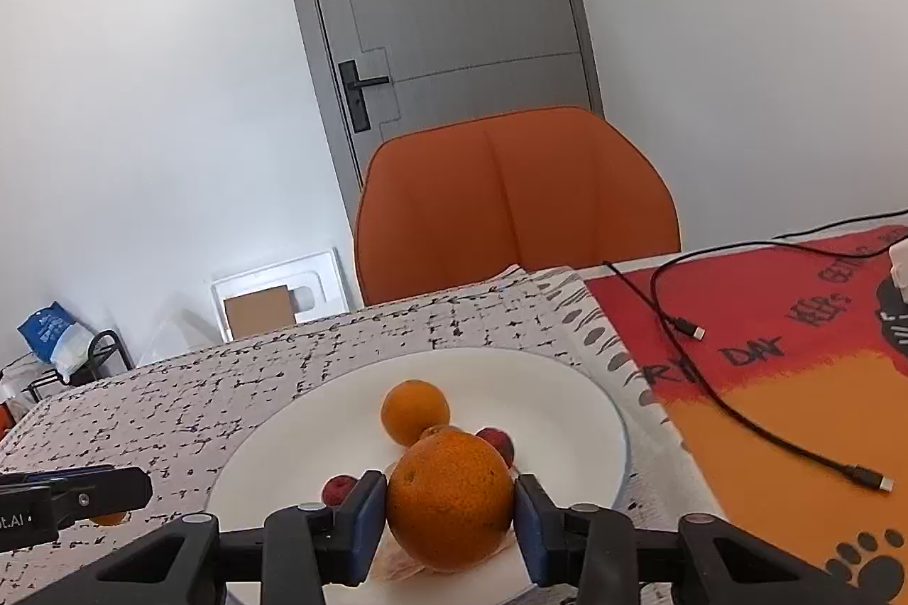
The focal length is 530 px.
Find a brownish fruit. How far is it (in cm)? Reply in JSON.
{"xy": [451, 485], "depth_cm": 12.2}
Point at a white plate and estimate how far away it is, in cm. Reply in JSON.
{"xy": [565, 427], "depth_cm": 25.8}
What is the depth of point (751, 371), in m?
0.310
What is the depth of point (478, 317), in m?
0.441
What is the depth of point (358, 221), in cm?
70.9
